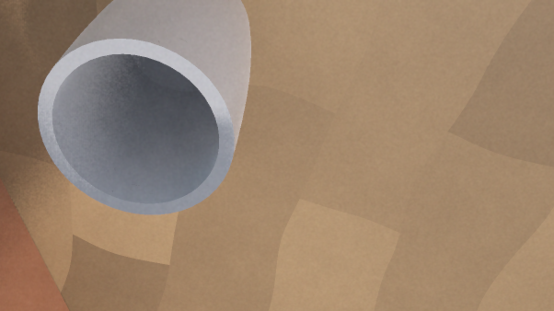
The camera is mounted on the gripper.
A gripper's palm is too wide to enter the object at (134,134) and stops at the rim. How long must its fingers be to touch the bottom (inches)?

roughly 2 inches

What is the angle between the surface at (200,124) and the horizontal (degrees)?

roughly 86°

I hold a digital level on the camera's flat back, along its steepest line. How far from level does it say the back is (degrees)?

roughly 32°

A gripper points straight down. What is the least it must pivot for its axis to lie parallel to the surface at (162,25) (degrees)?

roughly 1°

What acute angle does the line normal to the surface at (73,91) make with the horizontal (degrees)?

roughly 1°

